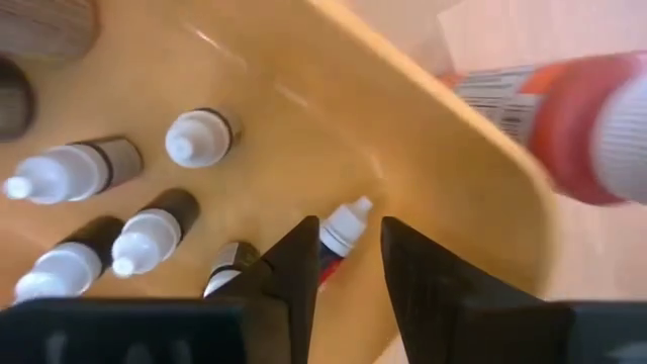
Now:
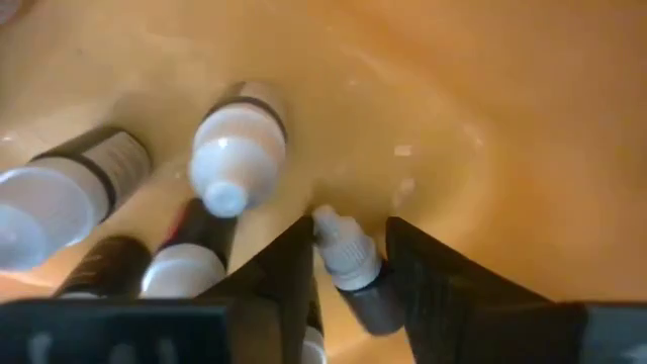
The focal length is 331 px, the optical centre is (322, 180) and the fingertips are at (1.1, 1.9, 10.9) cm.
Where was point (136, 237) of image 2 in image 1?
[119, 218]
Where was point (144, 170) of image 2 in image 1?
[137, 166]
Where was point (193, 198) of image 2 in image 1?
[168, 189]
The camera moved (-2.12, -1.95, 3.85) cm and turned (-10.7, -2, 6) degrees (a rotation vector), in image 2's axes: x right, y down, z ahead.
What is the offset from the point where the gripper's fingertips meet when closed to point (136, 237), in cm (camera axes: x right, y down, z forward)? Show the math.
Same point in image 1: (119, 218)
Lens distortion: small
Without the rotation = (119, 218) rotated by (10.7, 2, -6) degrees = (138, 176)
Shift in y = 176 - 237 = -61 px
Pixels from centre = 176 - 180 = -4 px
Depth = (focal length * move down - pixels from centre * move ahead) / shift = (331 * (-1.95) - (-4) * 3.85) / (-61) = (-645.45 - (-15.4)) / (-61) = -630.05 / (-61) = 10.3 cm
Right of the camera = (x - centre x) * depth / focal length = (136 - 322) * 10.3 / 331 = -5.8 cm
Down from the camera = (y - centre y) * depth / focal length = (237 - 180) * 10.3 / 331 = 1.8 cm
Offset = (right, down, depth) - fingertips = (-5.8, 1.8, 10.3) - (1.1, 1.9, 10.9) = (-6.9, -0.1, -0.6) cm
If I closed now, would that point be between the fingertips? no
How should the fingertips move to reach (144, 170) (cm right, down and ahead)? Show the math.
Same point in image 1: (137, 166)
Lens distortion: small
Without the rotation = (137, 166) rotated by (10.7, 2, -6) degrees = (145, 123)
Shift in y = 123 - 170 = -47 px
Pixels from centre = 123 - 180 = -57 px
Depth = (focal length * move down - pixels from centre * move ahead) / shift = (331 * (-1.95) - (-57) * 3.85) / (-47) = (-645.45 - (-219.45)) / (-47) = -426 / (-47) = 9.1 cm
Right of the camera = (x - centre x) * depth / focal length = (144 - 322) * 9.1 / 331 = -4.9 cm
Down from the camera = (y - centre y) * depth / focal length = (170 - 180) * 9.1 / 331 = -0.3 cm
Offset = (right, down, depth) - fingertips = (-4.9, -0.3, 9.1) - (1.1, 1.9, 10.9) = (-6.0, -2.2, -1.8) cm
If I closed now, would that point be between the fingertips? no
